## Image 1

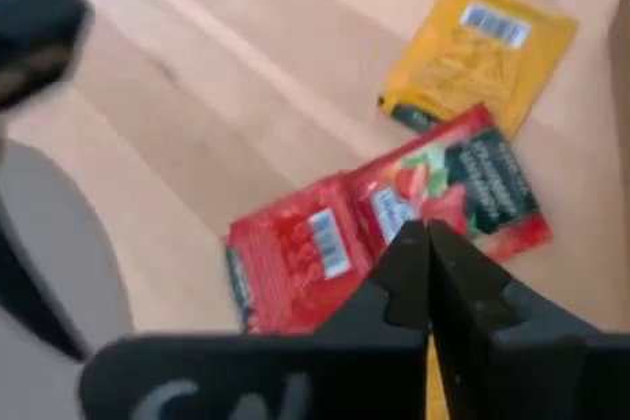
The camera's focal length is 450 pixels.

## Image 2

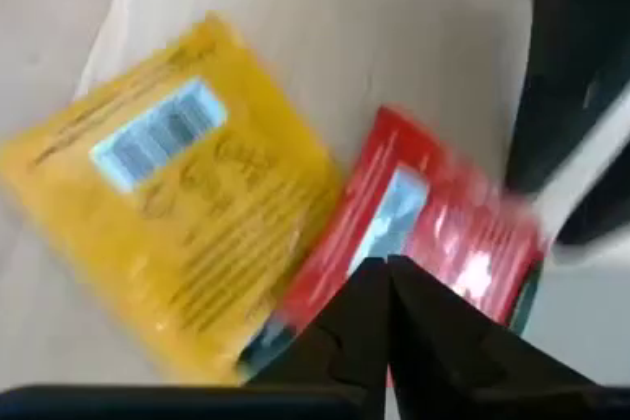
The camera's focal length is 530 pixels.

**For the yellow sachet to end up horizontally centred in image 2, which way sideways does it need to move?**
right

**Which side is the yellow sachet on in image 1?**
right

